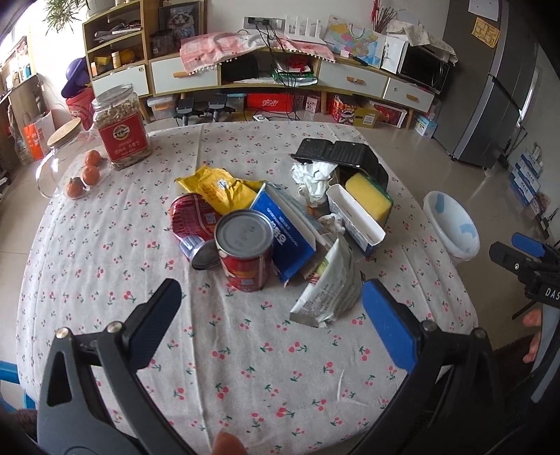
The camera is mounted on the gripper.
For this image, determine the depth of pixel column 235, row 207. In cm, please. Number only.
29.1
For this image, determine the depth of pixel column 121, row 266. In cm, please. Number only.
22.8
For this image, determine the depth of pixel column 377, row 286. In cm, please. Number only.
9.3
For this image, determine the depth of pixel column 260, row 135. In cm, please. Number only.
42.8
